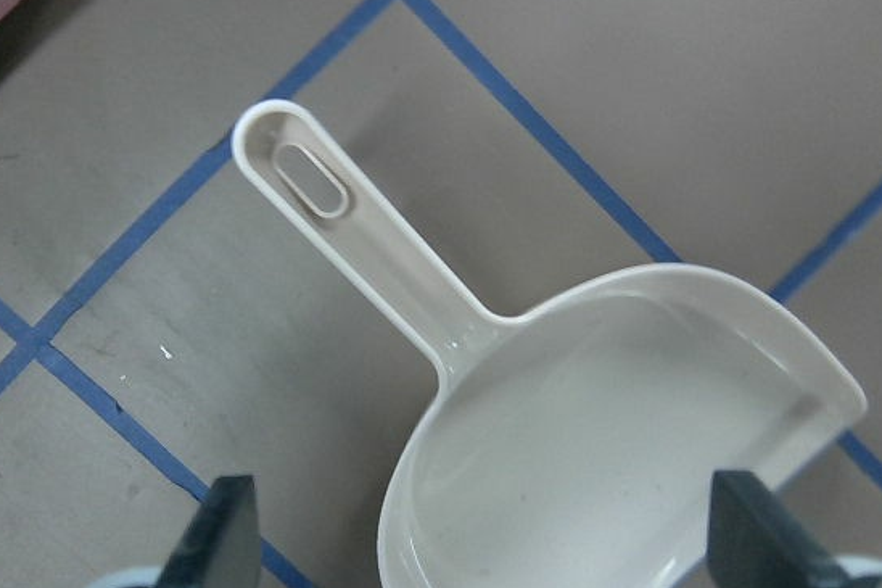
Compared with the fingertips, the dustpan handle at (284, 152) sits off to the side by 8.3cm to the left.
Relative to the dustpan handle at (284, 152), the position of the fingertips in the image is lower.
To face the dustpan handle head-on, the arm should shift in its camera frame up.
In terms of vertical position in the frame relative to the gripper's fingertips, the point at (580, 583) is further down.
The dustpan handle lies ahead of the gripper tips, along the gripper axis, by 20.8cm.
